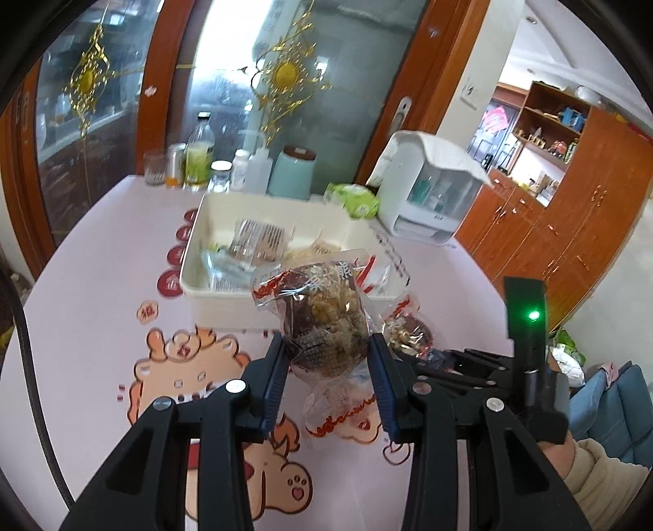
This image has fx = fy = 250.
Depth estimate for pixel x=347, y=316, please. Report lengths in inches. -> about 4.4in
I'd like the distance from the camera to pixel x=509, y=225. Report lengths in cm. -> about 165.4cm
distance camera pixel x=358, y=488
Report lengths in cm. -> about 21.4cm
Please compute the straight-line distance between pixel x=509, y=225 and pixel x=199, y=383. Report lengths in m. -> about 2.267m
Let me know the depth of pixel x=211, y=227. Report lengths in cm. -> about 44.8cm
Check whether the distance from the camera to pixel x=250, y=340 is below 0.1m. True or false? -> false
